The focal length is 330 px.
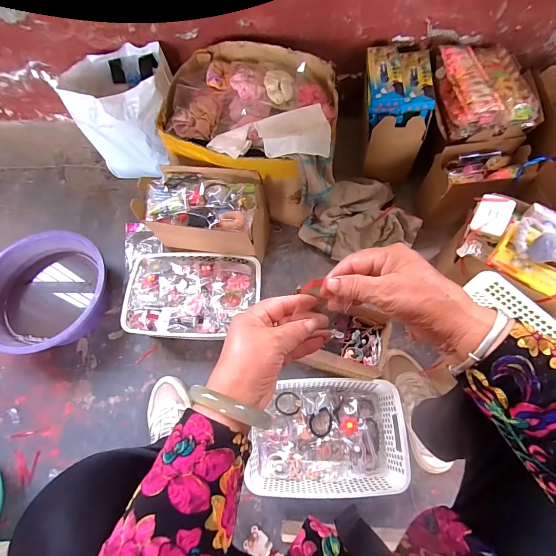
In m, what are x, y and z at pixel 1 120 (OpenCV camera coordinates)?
(-0.891, -0.506, 1.074)

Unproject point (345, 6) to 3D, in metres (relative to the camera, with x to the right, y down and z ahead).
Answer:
(0.159, -0.640, 0.786)

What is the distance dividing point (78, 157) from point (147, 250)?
1.386 feet

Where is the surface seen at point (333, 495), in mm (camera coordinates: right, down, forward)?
(101, 395, 605)

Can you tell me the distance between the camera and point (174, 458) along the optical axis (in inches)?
9.71

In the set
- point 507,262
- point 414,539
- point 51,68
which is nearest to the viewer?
point 414,539

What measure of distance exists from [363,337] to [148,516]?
0.549m

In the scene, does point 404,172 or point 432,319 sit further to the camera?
point 404,172

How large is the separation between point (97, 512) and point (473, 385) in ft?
1.156

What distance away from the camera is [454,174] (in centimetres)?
77.9

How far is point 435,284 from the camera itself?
0.871 ft

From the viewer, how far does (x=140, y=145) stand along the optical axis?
86.4cm

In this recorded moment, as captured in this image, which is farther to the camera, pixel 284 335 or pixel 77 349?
pixel 77 349

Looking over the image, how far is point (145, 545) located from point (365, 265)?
264 millimetres

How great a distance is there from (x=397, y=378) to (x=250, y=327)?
20.63 inches

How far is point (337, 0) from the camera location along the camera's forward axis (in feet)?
2.544

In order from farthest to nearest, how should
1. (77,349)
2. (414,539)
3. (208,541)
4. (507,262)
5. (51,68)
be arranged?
(51,68) → (77,349) → (507,262) → (414,539) → (208,541)

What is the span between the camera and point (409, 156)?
0.857 metres

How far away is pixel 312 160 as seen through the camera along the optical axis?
0.687m

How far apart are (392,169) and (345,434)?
66.9cm

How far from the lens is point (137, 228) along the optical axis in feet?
2.980

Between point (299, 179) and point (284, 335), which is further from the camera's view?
point (299, 179)

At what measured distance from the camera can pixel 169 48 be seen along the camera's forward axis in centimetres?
86.8
